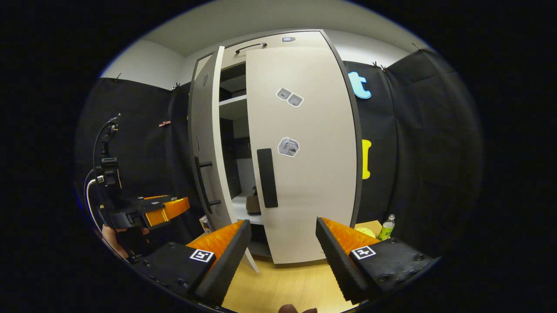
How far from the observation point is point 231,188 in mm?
638

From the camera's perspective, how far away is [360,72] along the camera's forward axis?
32.58 inches

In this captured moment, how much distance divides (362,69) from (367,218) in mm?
1488

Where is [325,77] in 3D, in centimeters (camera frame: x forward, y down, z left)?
(29.5, -24.7, -12.0)

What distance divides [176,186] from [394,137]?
1885mm

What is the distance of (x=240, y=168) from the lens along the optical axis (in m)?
0.730

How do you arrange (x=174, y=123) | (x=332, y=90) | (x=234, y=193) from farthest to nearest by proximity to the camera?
(x=174, y=123), (x=234, y=193), (x=332, y=90)

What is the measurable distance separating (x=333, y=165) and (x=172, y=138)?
1274mm

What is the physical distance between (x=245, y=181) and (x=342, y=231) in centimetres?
68.1

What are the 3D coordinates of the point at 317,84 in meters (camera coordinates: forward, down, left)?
(0.299, -0.217, -0.097)

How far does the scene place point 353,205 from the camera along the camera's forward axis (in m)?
0.337

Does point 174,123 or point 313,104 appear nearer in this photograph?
point 313,104

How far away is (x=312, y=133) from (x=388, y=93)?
1.147m

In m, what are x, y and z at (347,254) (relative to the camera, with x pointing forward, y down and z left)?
(0.065, 0.074, -0.046)

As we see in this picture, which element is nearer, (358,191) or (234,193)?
(358,191)

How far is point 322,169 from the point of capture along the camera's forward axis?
32.8 centimetres

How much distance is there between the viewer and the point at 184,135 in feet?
3.167

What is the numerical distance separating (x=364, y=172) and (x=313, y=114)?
0.854m

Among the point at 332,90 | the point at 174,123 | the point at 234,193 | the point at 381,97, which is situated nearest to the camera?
the point at 332,90

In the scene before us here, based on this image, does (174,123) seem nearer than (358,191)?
No

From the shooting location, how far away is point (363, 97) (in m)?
0.850

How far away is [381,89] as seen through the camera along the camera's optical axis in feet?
2.658

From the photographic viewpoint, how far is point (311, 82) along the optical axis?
0.983 feet
